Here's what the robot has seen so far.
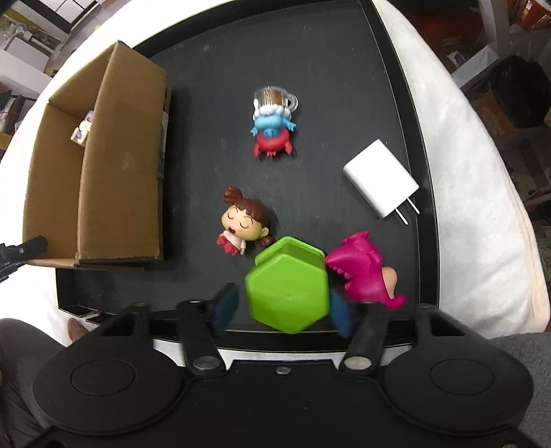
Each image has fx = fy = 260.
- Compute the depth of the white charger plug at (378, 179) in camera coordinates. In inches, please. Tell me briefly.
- Close to 6.6 inches.
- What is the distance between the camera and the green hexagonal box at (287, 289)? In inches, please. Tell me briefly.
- The depth is 4.9 inches.
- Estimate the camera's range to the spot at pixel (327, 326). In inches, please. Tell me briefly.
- The spot at pixel (327, 326) sits about 7.3 inches away.
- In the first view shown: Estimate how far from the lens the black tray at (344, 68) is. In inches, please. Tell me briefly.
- It's 7.7 inches away.
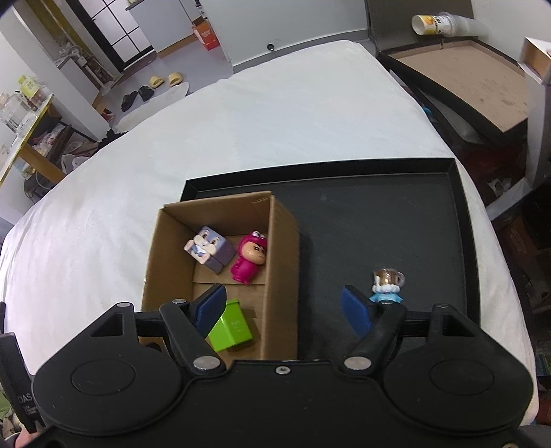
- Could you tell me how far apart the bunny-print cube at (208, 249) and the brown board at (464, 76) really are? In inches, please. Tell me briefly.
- 25.6 inches
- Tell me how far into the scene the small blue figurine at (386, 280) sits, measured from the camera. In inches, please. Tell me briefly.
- The small blue figurine at (386, 280) sits about 10.4 inches away.
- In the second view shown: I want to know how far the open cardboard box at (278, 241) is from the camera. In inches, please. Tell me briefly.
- 9.8 inches, roughly.
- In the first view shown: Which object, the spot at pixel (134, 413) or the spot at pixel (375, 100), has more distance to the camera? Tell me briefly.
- Looks like the spot at pixel (375, 100).
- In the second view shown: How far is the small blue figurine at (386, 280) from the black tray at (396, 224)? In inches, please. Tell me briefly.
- Just about 3.1 inches.
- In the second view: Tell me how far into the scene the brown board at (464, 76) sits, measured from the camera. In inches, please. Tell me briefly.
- It's about 16.2 inches away.
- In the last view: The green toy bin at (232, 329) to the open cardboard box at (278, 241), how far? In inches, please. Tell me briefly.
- I'd say 4.2 inches.
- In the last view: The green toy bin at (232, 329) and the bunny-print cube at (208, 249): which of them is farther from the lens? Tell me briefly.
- It's the bunny-print cube.
